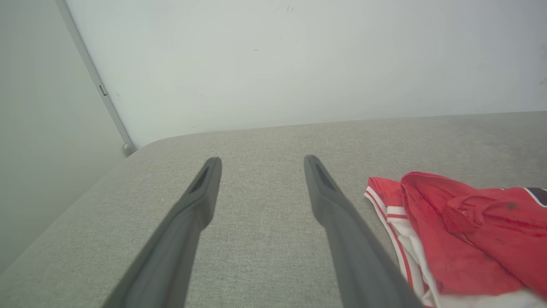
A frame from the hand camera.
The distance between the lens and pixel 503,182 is 9.9 inches.
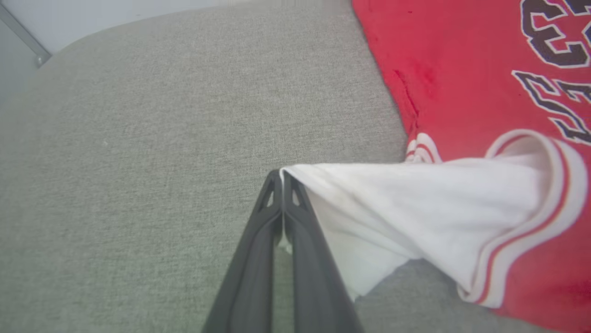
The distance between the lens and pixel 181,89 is 7.6 inches.
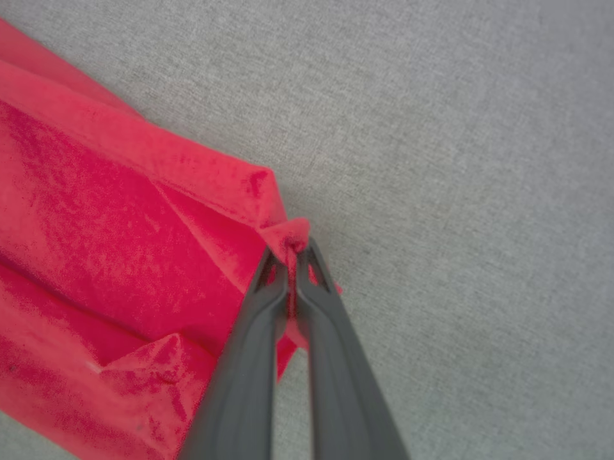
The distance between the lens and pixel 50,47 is 6.3 inches.
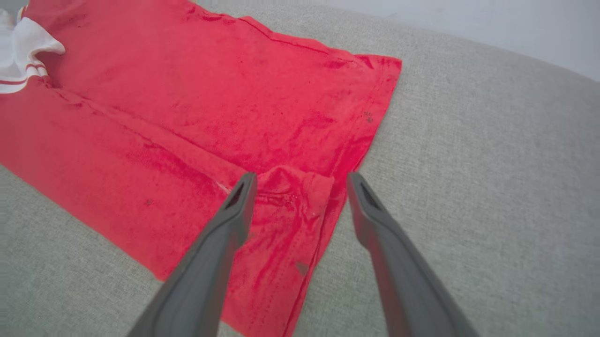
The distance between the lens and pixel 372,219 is 3.2 inches.
